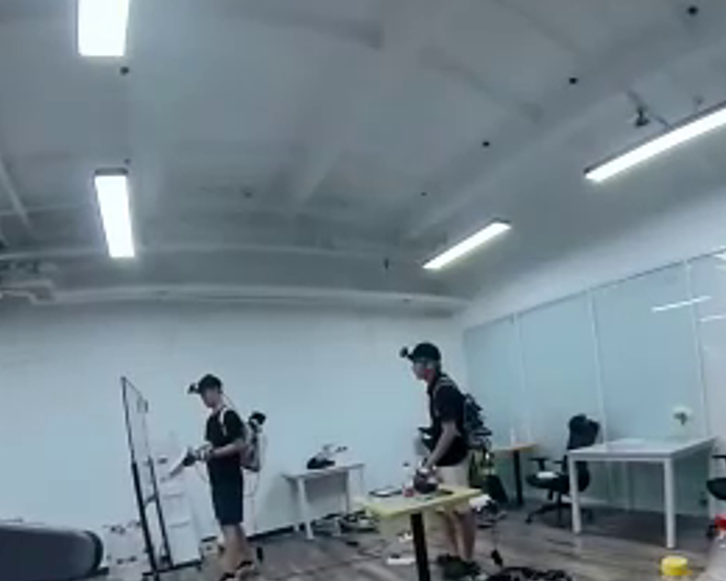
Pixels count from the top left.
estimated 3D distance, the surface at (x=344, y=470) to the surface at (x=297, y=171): 3.195 meters.
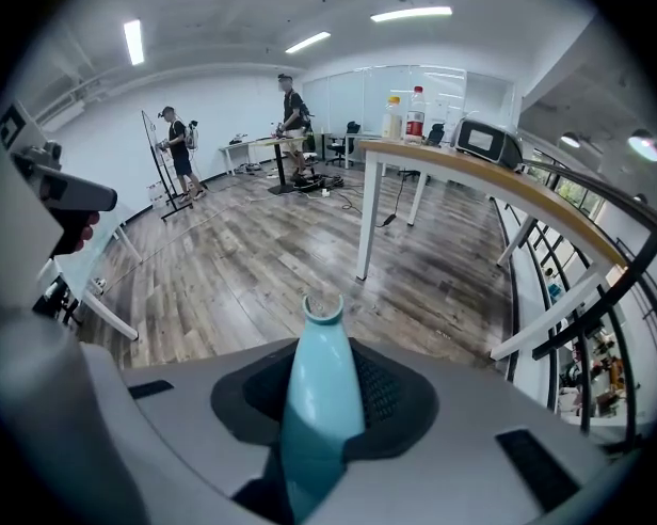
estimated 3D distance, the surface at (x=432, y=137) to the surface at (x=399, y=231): 2.503 meters.
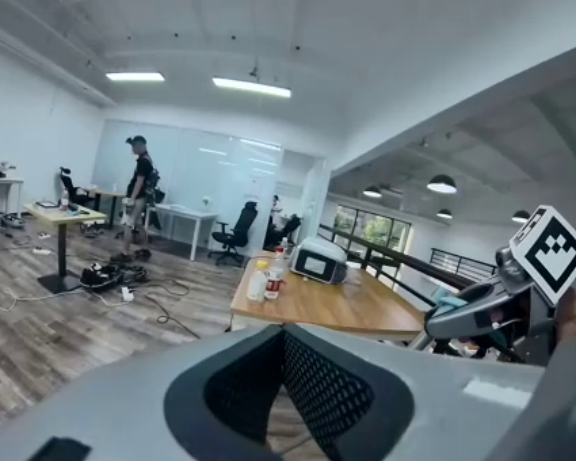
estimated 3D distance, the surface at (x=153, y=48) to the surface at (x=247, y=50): 1.823 meters.
